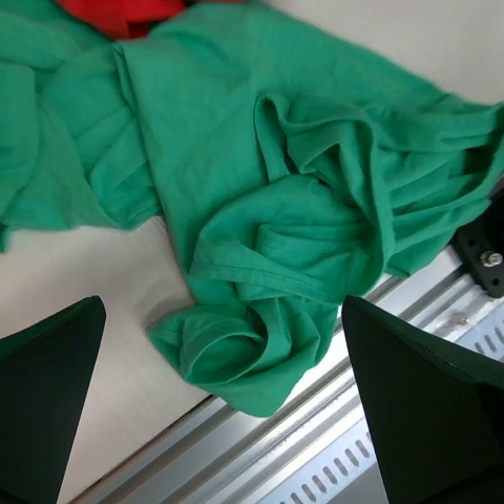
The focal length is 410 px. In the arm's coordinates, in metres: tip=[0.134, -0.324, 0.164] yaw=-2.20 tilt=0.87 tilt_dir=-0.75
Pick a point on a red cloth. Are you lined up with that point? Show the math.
Red cloth: at (117, 18)
Where the gripper would land, going straight down: (196, 278)
Gap right in the image ≈ -0.051 m
Gap up in the image ≈ 0.165 m
Image right, in the arm's axes = (cos(yaw), sin(yaw)) = (cos(-2.20), sin(-2.20)) = (-0.589, -0.808)
Image up, in the arm's axes = (-sin(yaw), cos(yaw)) = (0.808, -0.589)
Move = gap right × image right + gap up × image up = -0.051 × (-0.589, -0.808) + 0.165 × (0.808, -0.589) = (0.163, -0.056) m
New position = tip + move = (0.134, -0.324) + (0.163, -0.056) = (0.297, -0.380) m
Distance to move = √(0.163² + (-0.056)²) = 0.172 m
Lined up (within 0.02 m)? 0.172 ≥ 0.02, so no
